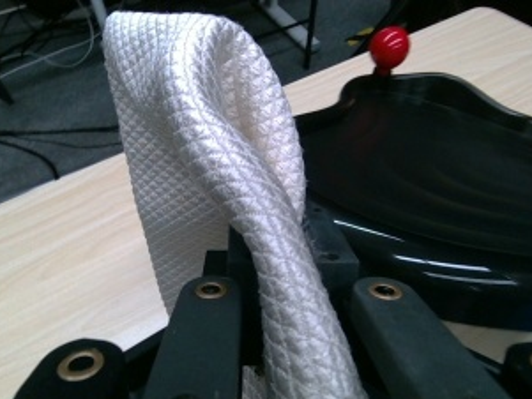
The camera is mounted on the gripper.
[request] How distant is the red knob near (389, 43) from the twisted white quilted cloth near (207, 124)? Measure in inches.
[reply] 10.6
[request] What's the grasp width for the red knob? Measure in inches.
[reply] 1.1
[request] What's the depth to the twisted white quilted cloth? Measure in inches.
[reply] 3.3
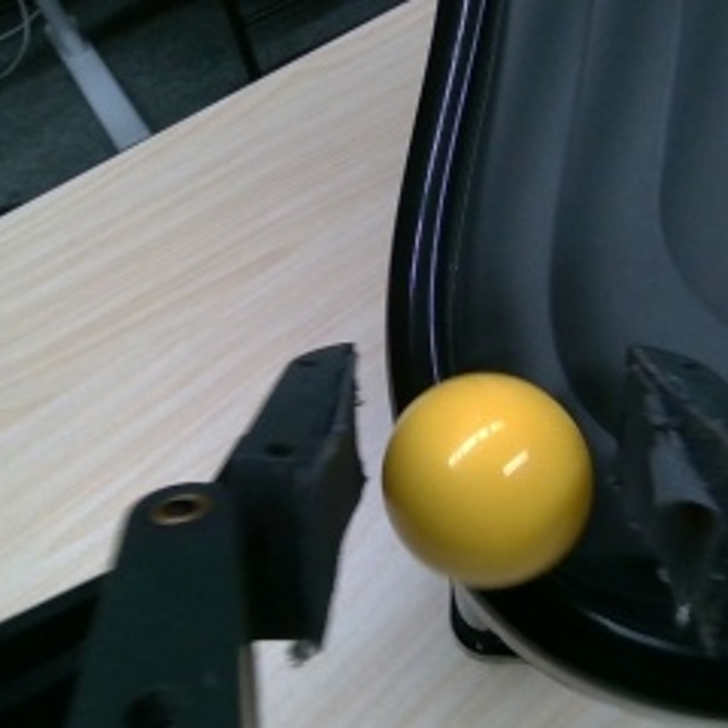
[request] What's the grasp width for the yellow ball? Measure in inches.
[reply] 1.2
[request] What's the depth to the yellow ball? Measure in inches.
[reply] 3.5
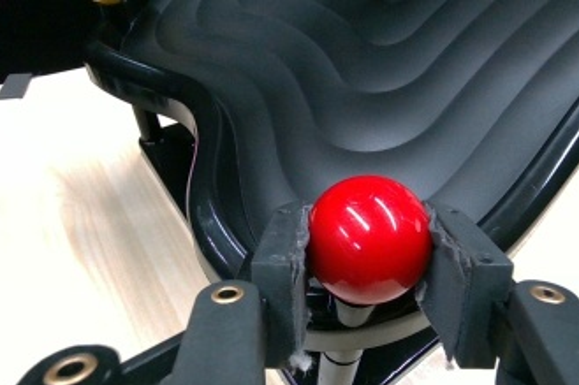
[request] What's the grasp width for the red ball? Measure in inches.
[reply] 1.1
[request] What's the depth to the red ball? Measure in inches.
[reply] 3.3
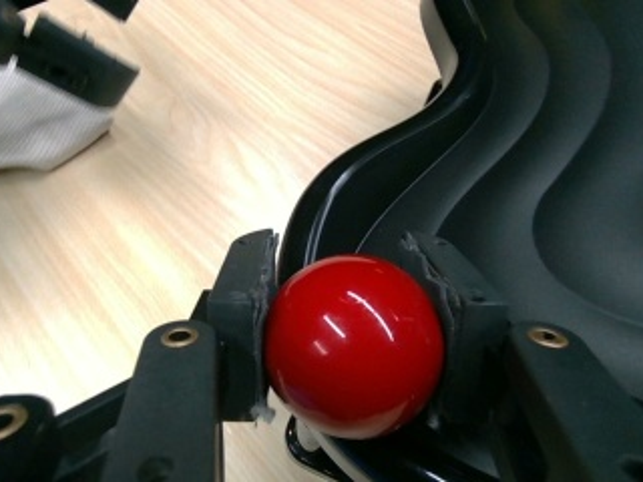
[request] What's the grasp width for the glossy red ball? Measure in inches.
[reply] 1.2
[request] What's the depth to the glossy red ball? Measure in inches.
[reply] 2.9
